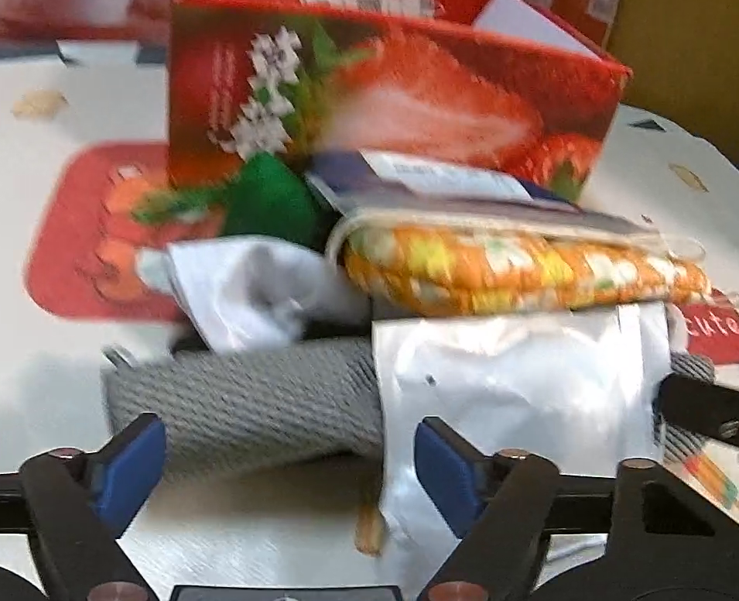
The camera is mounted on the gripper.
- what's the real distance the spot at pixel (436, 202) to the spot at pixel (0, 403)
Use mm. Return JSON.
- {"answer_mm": 202}
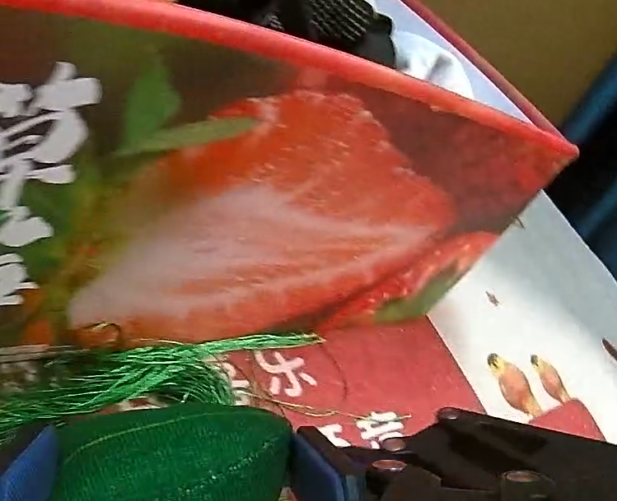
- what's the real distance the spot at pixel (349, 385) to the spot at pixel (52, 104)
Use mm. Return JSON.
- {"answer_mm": 192}
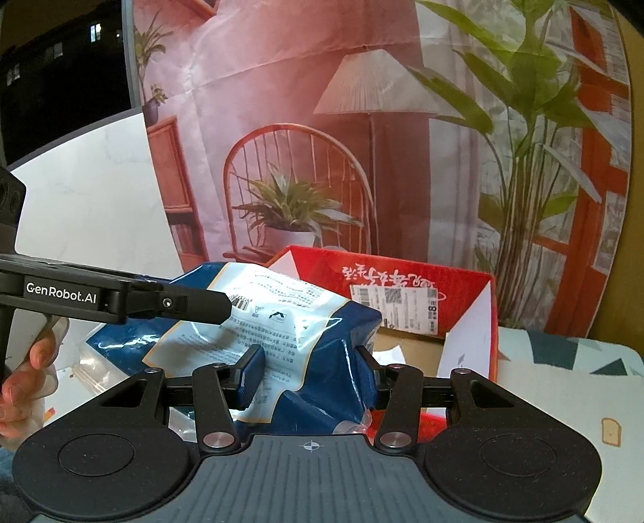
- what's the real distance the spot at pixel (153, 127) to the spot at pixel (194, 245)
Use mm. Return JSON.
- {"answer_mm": 424}
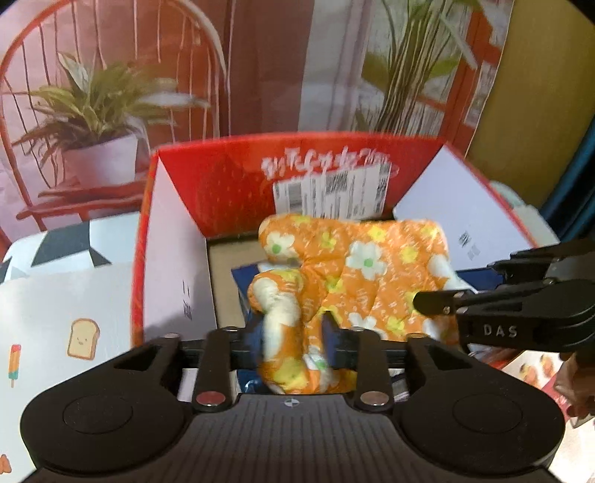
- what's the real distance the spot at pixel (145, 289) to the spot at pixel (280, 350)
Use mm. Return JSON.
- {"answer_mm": 72}
